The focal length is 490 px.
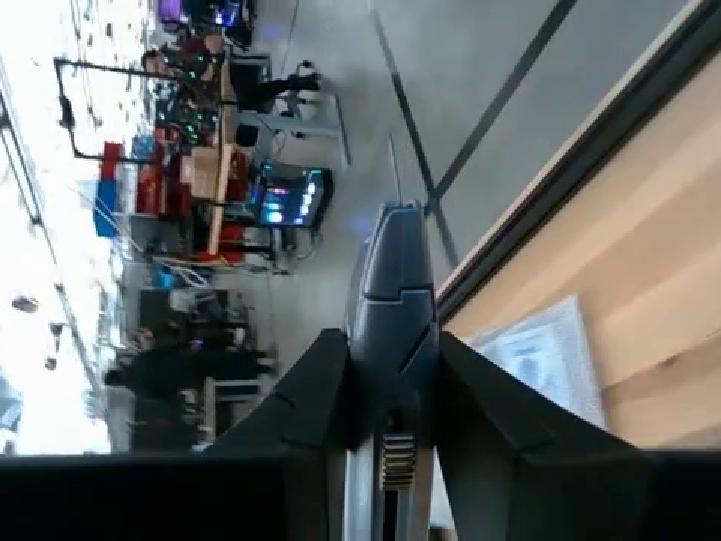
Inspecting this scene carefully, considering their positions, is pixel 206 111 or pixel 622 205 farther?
pixel 206 111

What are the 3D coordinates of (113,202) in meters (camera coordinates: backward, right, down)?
(-3.847, -1.998, -0.552)

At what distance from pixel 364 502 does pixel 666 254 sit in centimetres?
30.1

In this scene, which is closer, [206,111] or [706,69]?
[706,69]

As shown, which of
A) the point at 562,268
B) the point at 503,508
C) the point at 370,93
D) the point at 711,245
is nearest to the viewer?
the point at 503,508

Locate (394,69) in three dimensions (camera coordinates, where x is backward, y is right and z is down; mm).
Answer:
(-2620, 180, -1080)

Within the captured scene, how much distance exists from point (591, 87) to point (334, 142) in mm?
2296

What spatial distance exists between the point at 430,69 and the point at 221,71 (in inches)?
67.69

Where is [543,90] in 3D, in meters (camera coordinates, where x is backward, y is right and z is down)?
(-1.585, 0.588, -0.580)

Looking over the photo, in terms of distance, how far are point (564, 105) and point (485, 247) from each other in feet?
4.043

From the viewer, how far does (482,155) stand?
1879 millimetres

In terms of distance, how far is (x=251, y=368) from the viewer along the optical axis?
15.545 ft

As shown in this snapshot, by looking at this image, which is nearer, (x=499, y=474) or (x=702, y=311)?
(x=499, y=474)

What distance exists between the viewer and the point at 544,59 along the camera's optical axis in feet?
5.191

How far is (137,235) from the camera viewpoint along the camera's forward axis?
3789mm

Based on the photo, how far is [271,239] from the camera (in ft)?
14.894

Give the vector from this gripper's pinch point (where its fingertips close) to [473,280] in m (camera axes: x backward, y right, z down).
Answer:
(-0.389, 0.108, -0.008)

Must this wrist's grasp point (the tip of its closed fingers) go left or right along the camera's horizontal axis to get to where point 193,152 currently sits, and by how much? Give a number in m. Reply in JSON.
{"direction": "left", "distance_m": 1.122}

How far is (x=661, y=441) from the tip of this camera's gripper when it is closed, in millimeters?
290

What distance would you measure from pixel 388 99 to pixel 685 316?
8.440 feet

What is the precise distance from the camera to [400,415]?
0.275 feet

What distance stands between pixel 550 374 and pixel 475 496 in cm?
35.3

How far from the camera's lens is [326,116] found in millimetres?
3616

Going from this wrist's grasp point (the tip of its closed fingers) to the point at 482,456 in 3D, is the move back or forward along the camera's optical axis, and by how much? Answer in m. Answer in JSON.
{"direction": "back", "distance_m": 0.039}

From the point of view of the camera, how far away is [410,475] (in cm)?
8.4

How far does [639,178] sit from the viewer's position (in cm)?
32.8

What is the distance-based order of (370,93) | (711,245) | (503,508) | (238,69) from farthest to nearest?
(238,69) → (370,93) → (711,245) → (503,508)
